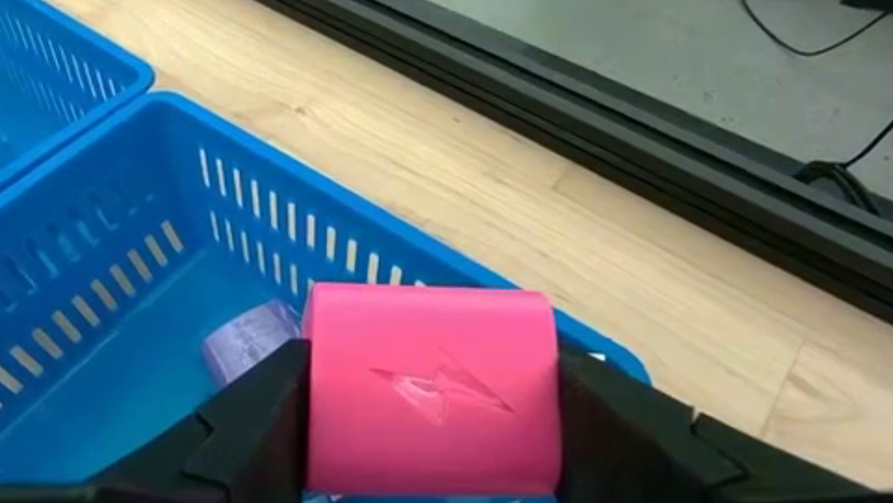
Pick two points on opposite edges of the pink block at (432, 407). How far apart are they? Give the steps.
Actual size ~ 3.3 cm
Edge pixels: (432, 286), (432, 494)
Apparent size = 494 - 286 = 208 px
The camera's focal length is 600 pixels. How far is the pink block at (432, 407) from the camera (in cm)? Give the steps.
Depth = focal length * actual size / apparent size = 600 * 3.3 / 208 = 9.5 cm
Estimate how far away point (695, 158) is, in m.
0.21
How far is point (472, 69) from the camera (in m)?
0.25
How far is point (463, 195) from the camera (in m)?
0.22
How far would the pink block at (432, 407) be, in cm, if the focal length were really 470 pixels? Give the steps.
Depth = focal length * actual size / apparent size = 470 * 3.3 / 208 = 7.5 cm
